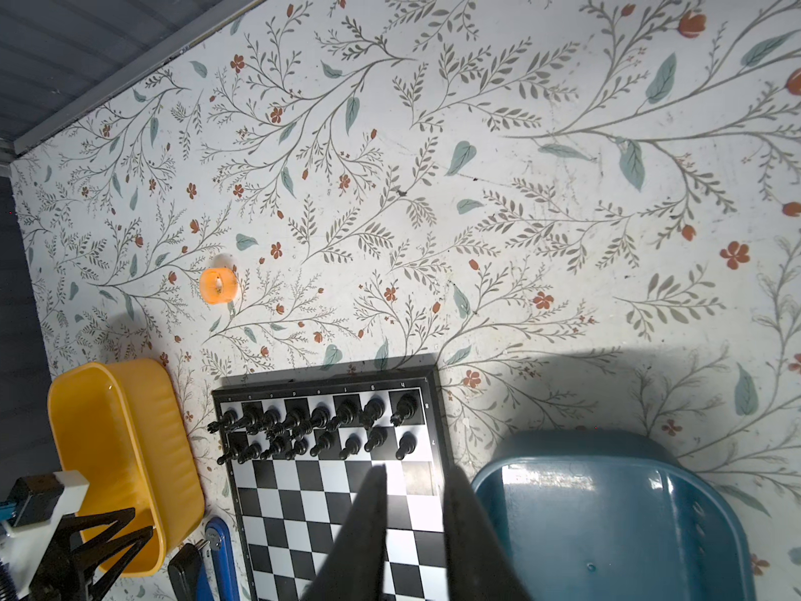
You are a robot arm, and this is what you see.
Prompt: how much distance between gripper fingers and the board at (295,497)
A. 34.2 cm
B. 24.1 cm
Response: A

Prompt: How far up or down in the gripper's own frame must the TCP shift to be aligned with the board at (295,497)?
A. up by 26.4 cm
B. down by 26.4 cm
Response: B

